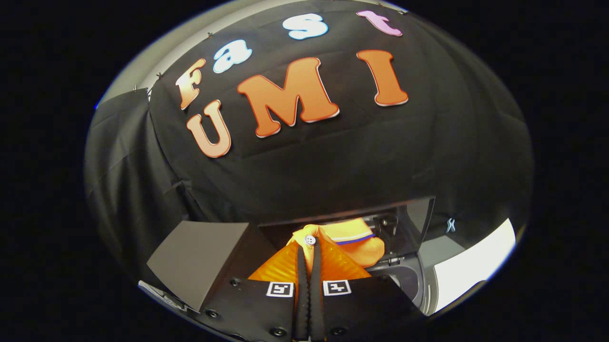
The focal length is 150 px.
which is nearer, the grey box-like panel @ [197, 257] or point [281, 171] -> grey box-like panel @ [197, 257]
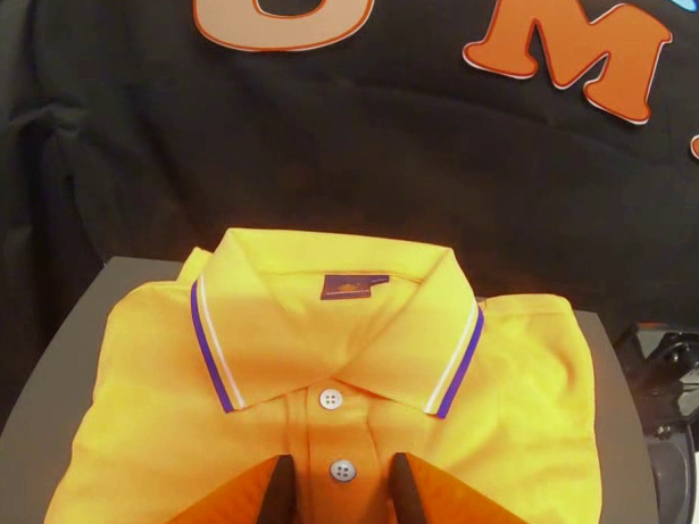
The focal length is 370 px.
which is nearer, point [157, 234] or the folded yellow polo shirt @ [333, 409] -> folded yellow polo shirt @ [333, 409]
